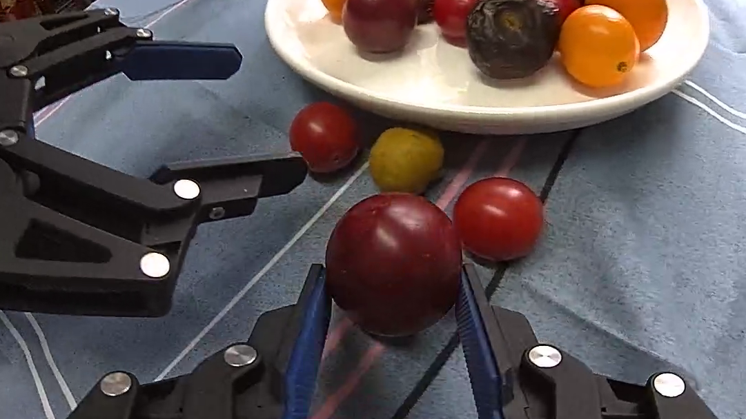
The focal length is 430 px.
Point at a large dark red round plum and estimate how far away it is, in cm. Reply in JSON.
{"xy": [393, 263], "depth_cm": 10.4}
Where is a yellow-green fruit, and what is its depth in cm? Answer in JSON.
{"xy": [407, 160], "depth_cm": 15.5}
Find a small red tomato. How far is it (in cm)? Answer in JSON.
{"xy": [499, 218], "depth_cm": 13.2}
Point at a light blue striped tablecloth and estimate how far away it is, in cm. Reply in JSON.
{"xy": [737, 251], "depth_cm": 12.5}
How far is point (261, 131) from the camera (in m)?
0.203
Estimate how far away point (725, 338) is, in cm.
10.7
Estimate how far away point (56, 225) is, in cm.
7.8
